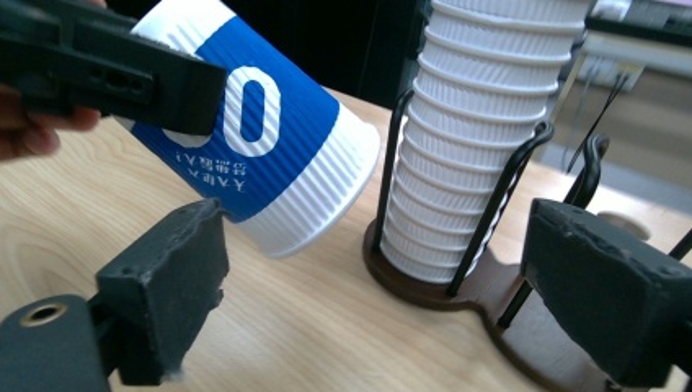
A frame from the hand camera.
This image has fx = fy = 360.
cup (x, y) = (261, 139)
